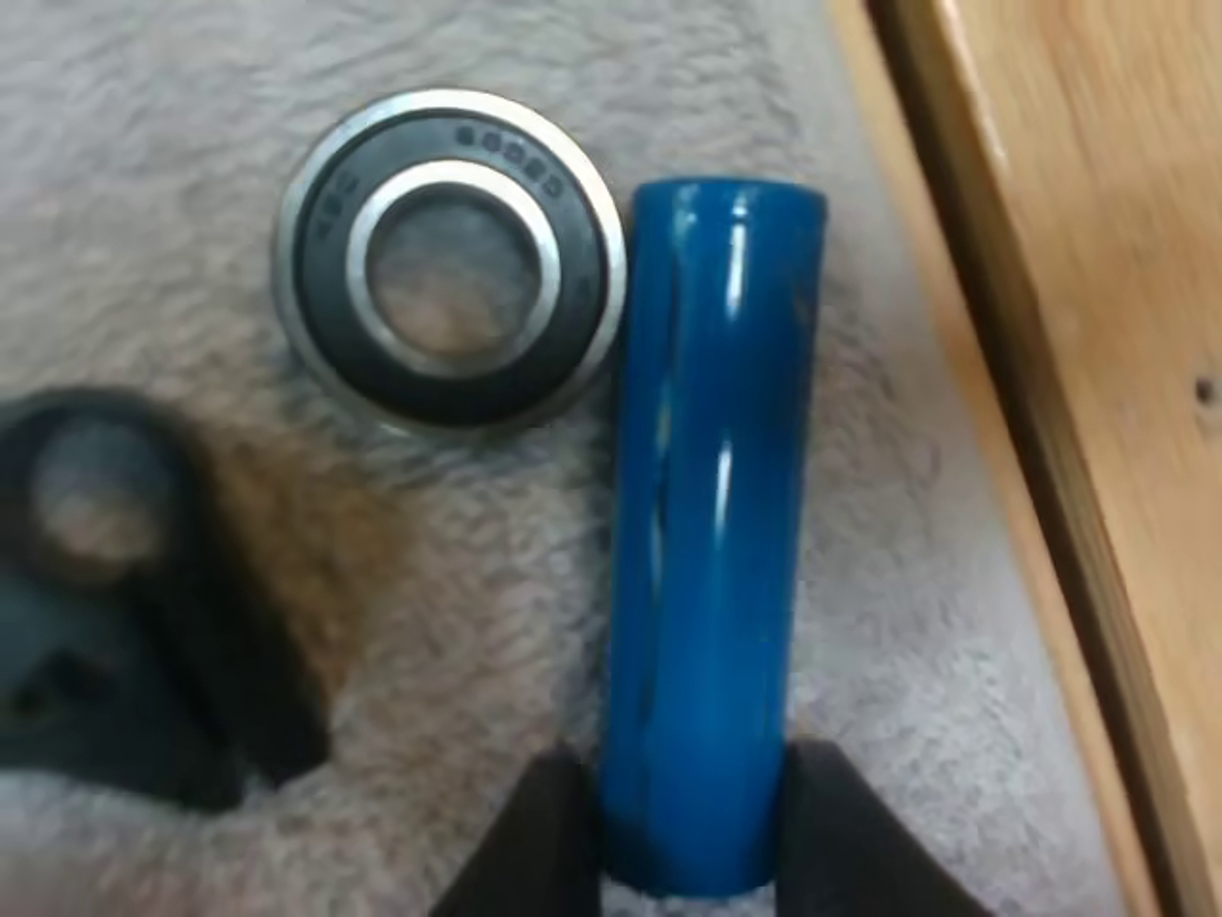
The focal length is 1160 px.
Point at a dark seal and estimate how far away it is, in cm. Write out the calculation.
Location: (323, 270)
Opposite edges: (274, 252), (625, 268)
Apparent size = sqrt((625 - 274)^2 + (268 - 252)^2) = 351 px
Physical size ≈ 3.0 cm
Distance from the camera = focal length * physical size / apparent size = 1160 * 3.0 / 351 = 9.9 cm
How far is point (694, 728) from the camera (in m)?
0.09
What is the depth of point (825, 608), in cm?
11.5
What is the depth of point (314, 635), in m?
0.11
